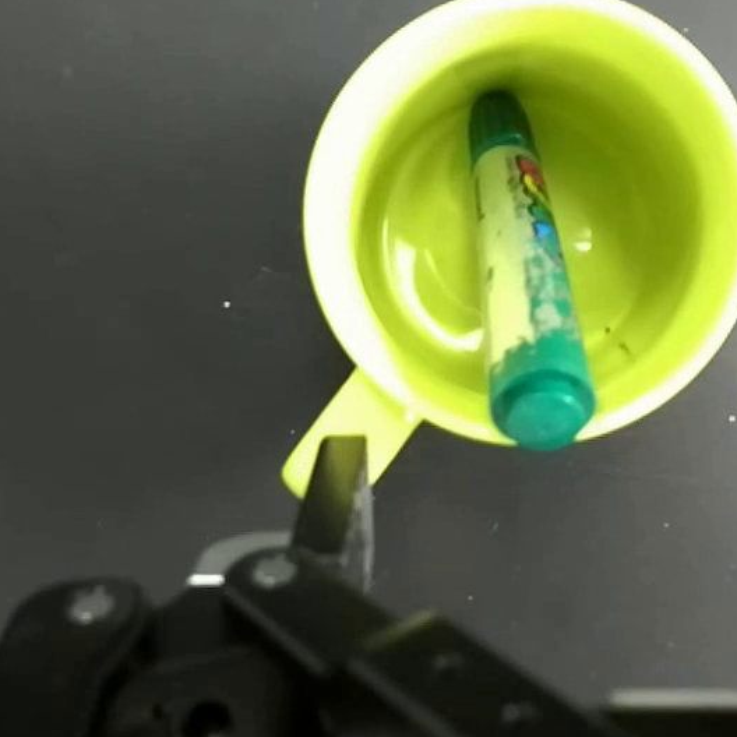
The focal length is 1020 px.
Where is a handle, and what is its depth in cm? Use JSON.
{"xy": [356, 408], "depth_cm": 20.6}
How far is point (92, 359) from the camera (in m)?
0.291
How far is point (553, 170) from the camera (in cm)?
27.8
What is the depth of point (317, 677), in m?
0.096
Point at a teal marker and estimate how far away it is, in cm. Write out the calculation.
Pixel: (526, 268)
Opposite edges: (479, 274), (565, 265)
Apparent size = √((565 − 479)² + (274 − 265)²) = 86 px
Actual size ≈ 1.8 cm
Depth = focal length × actual size ÷ apparent size = 1020 × 1.8 ÷ 86 = 21.3 cm
